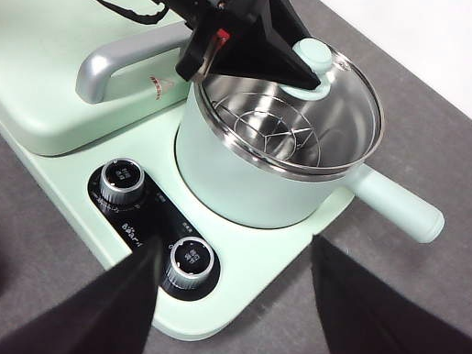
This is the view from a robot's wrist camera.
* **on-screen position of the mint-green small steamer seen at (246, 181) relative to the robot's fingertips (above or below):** Above
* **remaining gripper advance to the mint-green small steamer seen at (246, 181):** 170 mm
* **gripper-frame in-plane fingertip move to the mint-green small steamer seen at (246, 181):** Right: 8 mm, down: 58 mm
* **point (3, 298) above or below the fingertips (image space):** Below
